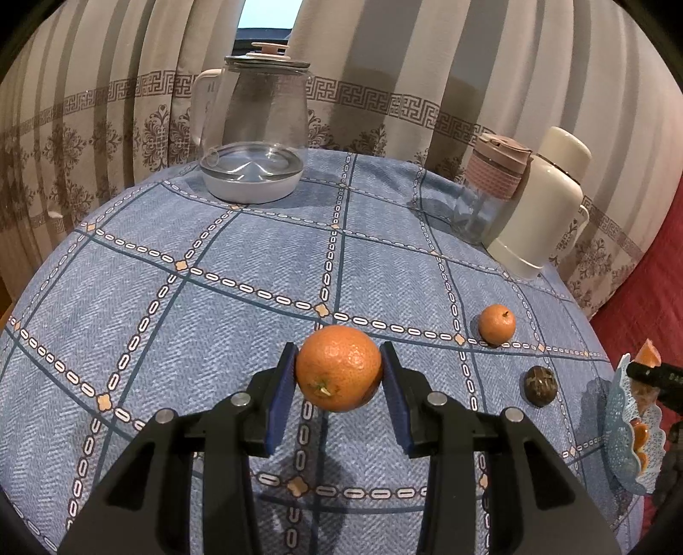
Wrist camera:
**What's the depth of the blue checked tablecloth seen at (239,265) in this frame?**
roughly 21.9 centimeters

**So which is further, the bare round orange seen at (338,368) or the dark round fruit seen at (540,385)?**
the dark round fruit

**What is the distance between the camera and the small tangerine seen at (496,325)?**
roughly 21.1 centimeters

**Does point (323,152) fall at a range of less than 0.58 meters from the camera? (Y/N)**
Y

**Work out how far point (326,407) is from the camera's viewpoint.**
roughly 10.4 centimeters

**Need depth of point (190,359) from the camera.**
roughly 14.7 centimeters

